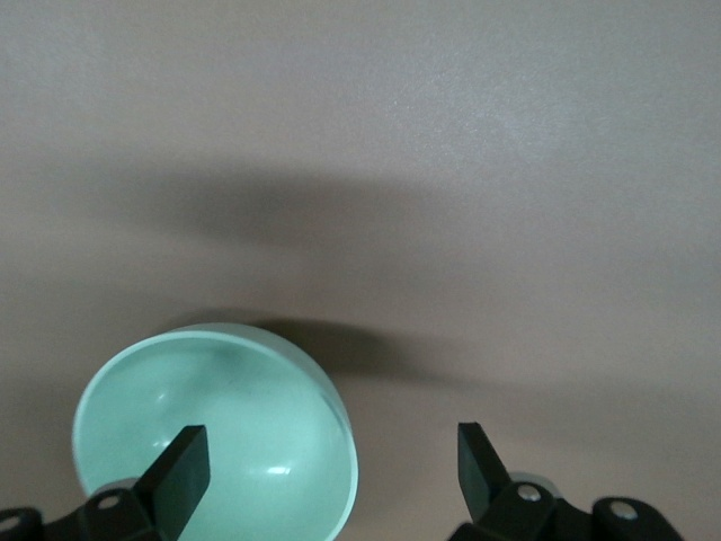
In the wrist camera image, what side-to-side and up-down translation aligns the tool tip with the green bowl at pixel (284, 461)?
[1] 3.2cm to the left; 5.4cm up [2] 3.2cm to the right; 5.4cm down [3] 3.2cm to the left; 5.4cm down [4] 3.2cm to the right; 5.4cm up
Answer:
3
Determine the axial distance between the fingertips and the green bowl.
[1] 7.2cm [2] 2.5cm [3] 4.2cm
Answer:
1
